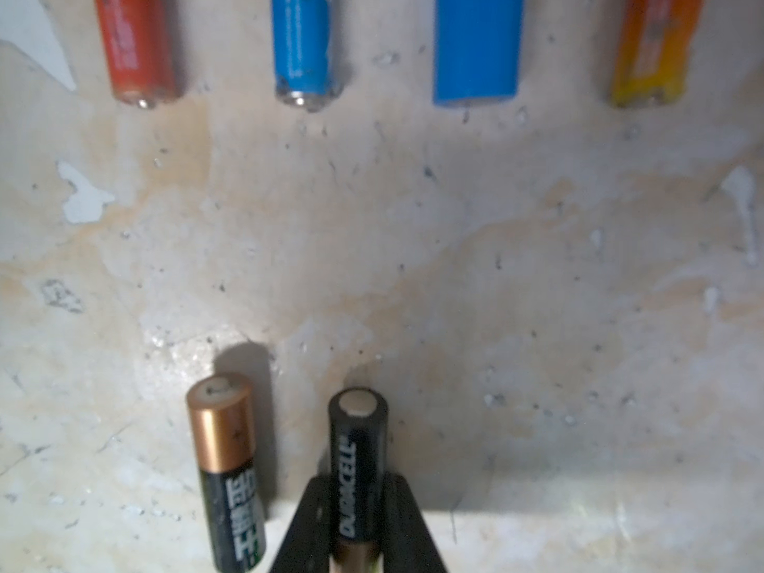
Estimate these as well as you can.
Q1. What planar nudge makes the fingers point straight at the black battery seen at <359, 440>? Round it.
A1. Right: 0 centimeters; up: 3 centimeters

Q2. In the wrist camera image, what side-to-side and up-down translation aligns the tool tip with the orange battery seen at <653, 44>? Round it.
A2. Right: 5 centimeters; up: 10 centimeters

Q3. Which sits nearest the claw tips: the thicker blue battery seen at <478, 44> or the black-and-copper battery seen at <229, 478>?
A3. The black-and-copper battery

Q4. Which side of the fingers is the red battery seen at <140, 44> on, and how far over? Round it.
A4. Left: 3 centimeters

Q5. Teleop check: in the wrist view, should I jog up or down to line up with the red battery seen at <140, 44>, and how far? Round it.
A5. Up: 10 centimeters

